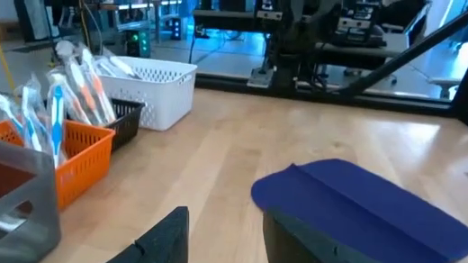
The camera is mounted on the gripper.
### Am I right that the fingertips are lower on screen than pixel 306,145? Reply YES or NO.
YES

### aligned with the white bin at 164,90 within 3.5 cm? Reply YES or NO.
NO

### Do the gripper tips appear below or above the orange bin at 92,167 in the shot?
below

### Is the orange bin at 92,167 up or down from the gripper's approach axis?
down

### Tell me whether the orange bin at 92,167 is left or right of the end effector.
left

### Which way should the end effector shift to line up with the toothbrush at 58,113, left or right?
left

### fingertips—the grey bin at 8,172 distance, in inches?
10.2 in

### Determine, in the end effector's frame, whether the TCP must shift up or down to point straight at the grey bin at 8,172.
down

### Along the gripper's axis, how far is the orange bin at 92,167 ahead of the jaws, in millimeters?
219 mm

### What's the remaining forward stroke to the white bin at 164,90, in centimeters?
36.7 cm

